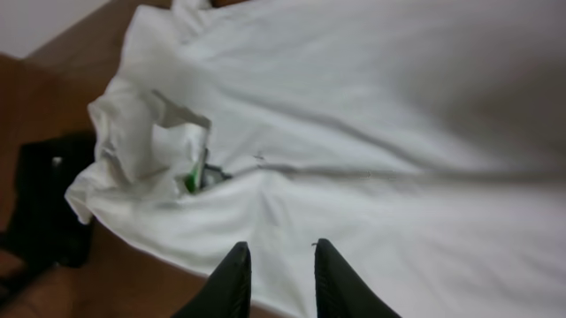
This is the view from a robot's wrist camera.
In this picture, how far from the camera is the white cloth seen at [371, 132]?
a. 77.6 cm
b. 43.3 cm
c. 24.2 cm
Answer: c
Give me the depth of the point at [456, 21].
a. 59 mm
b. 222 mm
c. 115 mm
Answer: b
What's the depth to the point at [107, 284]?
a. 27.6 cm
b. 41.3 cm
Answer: b
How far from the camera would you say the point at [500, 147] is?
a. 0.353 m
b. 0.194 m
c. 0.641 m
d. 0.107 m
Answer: b
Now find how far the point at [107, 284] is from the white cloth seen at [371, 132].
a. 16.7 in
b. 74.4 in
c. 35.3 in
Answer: a
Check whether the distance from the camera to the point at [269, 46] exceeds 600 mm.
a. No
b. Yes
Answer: a
